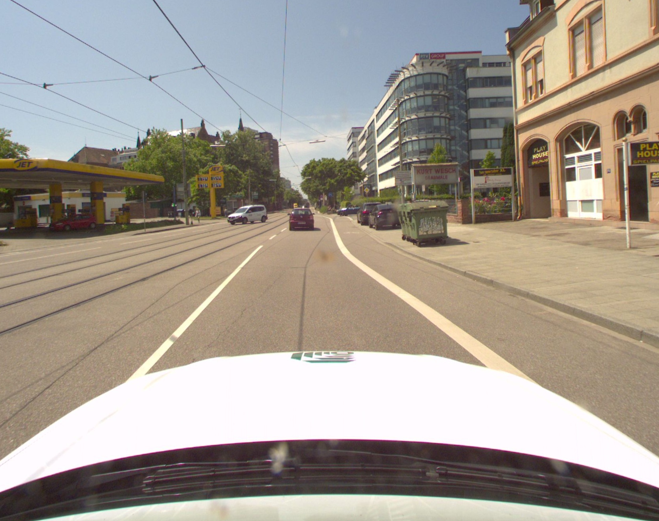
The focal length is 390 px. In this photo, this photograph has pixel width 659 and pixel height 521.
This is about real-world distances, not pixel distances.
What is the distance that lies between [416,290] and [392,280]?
1.01 m

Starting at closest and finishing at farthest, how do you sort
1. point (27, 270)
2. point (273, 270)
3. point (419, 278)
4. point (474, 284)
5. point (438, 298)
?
1. point (438, 298)
2. point (474, 284)
3. point (419, 278)
4. point (273, 270)
5. point (27, 270)

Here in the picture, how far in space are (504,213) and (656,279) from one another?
15121 millimetres

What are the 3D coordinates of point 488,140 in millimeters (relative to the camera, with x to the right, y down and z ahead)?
(23892, -17951, 56898)

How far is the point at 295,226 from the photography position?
24143mm

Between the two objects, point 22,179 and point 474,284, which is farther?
point 22,179

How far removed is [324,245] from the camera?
15.0m

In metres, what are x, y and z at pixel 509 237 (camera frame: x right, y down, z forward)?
(6.17, -0.83, 13.47)

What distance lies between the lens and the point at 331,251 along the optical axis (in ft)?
43.3

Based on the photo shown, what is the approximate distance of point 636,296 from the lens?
18.6ft

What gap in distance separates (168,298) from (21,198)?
6474 centimetres

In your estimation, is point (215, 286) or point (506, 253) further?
point (506, 253)

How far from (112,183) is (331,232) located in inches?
1226

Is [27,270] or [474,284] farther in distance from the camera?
[27,270]

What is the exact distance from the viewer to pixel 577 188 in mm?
16235

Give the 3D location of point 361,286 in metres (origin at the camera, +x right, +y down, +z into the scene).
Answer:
(0.59, 0.47, 7.59)

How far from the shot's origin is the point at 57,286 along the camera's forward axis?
8532 millimetres

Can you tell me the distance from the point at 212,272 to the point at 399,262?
4755 mm

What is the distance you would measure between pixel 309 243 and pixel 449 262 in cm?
759

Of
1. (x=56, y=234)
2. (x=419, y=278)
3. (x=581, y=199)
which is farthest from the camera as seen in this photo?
(x=56, y=234)

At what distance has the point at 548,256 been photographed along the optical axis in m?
9.41

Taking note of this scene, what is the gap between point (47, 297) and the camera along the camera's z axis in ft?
24.7

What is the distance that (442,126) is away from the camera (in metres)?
53.7
